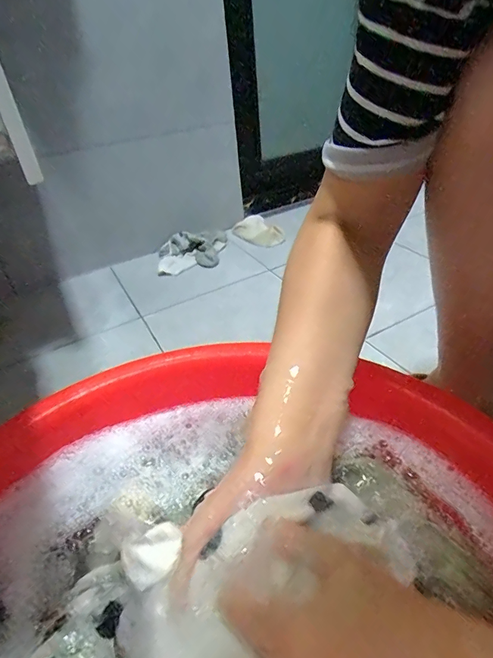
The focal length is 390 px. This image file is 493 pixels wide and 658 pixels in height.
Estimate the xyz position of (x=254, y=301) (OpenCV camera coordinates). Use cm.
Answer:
(1.6, -5.4, 78.8)

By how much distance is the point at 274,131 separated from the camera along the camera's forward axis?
1.114 meters

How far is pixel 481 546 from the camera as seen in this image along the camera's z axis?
0.958 feet

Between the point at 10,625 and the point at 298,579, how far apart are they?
0.229m

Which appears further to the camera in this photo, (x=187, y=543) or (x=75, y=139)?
(x=75, y=139)

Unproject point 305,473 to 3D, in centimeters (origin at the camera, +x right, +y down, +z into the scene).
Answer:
(3.6, 9.0, 24.5)

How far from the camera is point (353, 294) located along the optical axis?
29.8 cm

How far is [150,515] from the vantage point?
1.091 feet

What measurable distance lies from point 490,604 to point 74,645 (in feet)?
0.905

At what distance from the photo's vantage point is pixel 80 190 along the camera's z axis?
0.854 meters

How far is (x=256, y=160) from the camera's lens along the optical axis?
3.562ft

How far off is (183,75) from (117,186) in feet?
0.991

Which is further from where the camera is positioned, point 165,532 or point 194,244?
point 194,244

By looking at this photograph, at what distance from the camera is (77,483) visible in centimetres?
35.6

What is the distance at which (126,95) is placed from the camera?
802 mm

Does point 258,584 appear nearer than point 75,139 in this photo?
Yes

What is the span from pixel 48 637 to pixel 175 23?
1063mm

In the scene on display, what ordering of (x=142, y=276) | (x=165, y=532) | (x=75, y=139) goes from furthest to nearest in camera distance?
(x=142, y=276) > (x=75, y=139) > (x=165, y=532)

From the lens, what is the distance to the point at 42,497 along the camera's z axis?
347 mm

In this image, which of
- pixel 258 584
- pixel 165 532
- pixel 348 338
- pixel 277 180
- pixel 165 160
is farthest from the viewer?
pixel 277 180

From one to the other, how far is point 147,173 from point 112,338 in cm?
50.3

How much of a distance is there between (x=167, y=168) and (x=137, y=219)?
6.17 inches

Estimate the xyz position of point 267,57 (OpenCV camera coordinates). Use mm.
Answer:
(51, -677, 984)
